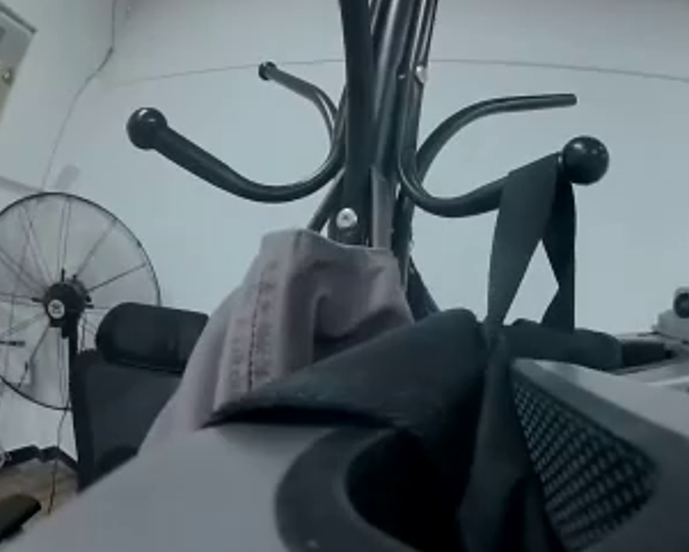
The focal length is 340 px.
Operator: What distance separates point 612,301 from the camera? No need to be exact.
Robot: Approximately 36in.
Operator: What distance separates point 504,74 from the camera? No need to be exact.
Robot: Approximately 40in.
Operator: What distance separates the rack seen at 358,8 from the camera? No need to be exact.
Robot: Approximately 5in.
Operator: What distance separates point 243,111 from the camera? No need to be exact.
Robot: Approximately 57in.
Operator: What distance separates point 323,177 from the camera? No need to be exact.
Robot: Approximately 8in.
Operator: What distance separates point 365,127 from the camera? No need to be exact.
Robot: Approximately 7in.
